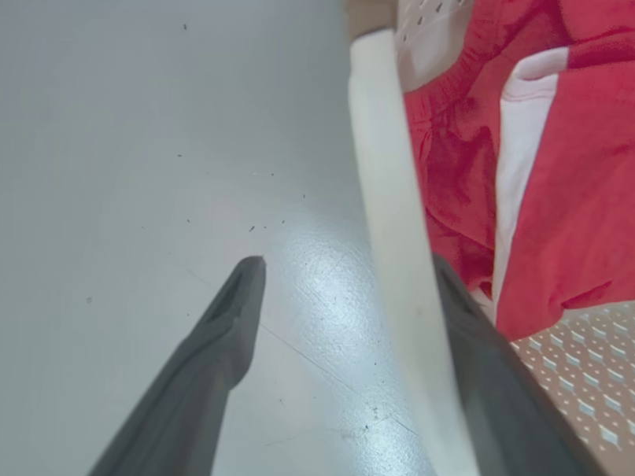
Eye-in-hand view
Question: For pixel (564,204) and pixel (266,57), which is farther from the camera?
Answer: pixel (266,57)

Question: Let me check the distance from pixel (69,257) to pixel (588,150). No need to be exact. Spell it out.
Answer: two hundred ninety-one millimetres

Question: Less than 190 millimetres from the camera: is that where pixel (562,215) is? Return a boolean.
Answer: true

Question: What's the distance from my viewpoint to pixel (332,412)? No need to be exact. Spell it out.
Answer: two hundred eighty-one millimetres

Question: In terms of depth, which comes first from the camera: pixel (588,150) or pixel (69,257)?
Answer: pixel (588,150)

